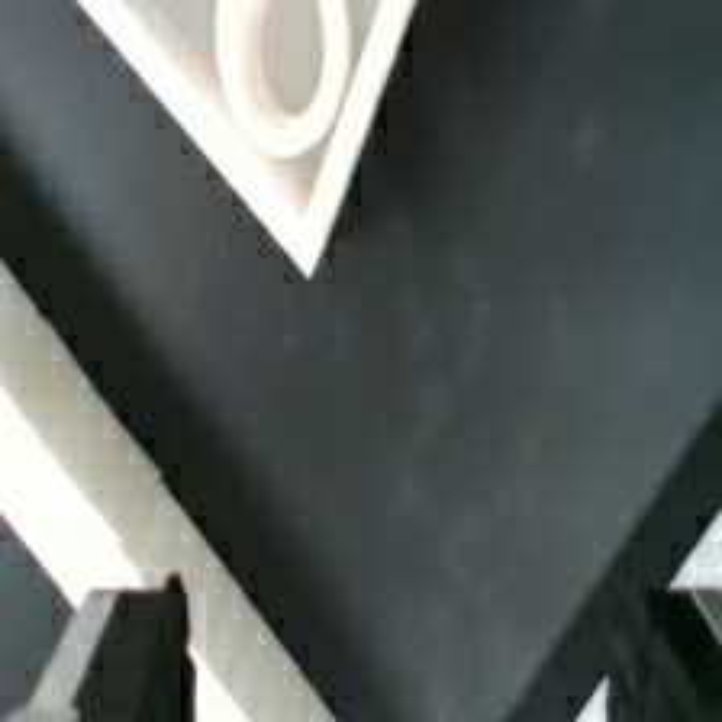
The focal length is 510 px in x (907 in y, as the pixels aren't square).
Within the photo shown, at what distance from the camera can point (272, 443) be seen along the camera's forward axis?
0.180m

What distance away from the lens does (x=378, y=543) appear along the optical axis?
0.607 ft

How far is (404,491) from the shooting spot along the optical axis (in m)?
0.182

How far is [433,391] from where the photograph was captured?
175 mm

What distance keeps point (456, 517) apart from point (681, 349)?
80mm

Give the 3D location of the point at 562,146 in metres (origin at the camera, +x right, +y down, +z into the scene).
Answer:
(0.061, -0.037, 0.159)

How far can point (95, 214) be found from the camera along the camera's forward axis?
0.554ft

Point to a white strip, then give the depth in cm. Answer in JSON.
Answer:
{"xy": [82, 452], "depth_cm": 16.3}

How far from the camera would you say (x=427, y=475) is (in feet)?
0.592

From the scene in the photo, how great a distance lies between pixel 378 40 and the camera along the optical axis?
12.9 cm

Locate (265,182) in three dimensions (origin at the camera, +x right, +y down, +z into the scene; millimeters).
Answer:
(-27, -26, 136)

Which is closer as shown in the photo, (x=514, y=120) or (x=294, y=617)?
(x=514, y=120)

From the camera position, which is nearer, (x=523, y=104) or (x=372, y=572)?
(x=523, y=104)

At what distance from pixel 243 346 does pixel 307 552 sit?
49 millimetres

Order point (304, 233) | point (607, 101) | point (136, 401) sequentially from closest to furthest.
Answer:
1. point (304, 233)
2. point (607, 101)
3. point (136, 401)

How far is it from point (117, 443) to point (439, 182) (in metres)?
0.119

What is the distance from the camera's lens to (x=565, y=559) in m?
0.183

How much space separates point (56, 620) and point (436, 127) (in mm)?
174
